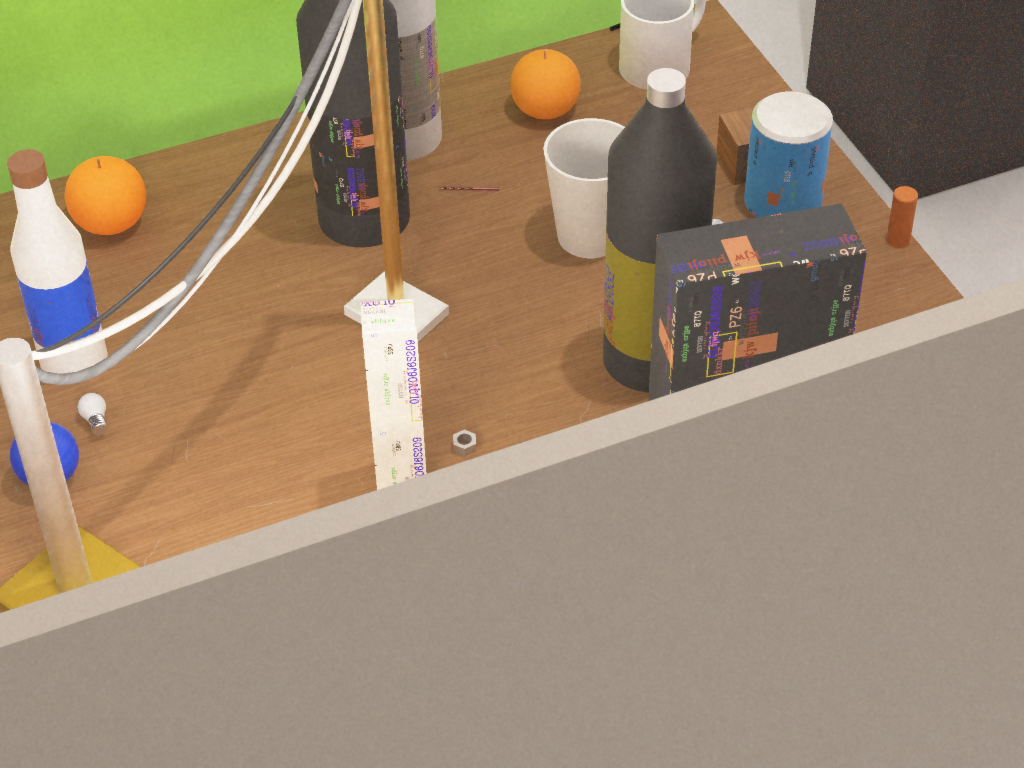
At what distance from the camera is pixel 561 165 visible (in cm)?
190.1

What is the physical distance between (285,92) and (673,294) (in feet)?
2.362

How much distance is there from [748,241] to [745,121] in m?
0.402

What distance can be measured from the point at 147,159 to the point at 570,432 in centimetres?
106.5

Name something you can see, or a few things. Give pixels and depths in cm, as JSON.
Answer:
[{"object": "nut", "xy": [464, 438], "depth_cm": 175.5}, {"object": "cup", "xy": [576, 195], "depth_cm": 184.5}]

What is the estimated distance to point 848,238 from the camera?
1.596 meters

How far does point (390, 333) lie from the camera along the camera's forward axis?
5.191 ft

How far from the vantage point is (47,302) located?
5.709 feet

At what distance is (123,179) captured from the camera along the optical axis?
1903 mm

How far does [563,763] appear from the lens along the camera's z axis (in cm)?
125.1

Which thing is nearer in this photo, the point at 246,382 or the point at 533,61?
the point at 246,382

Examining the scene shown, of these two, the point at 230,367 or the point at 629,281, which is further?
the point at 230,367

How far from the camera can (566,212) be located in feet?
6.143

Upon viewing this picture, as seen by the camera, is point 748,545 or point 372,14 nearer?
point 748,545

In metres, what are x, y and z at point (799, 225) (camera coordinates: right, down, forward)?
(0.226, -0.124, 1.607)

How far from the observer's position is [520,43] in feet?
7.352

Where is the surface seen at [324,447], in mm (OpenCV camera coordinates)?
(-161, 54, 1756)

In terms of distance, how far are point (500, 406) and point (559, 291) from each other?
6.01 inches
